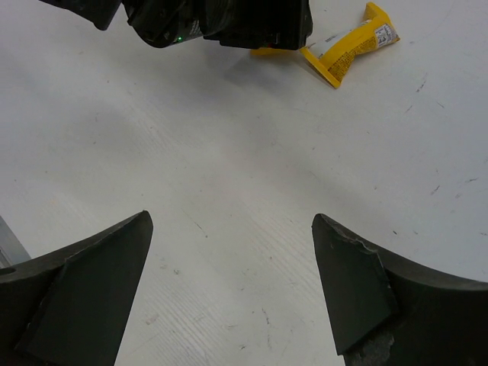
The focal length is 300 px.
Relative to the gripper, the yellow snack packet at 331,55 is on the right.
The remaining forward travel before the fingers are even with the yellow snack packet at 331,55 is 273 mm.
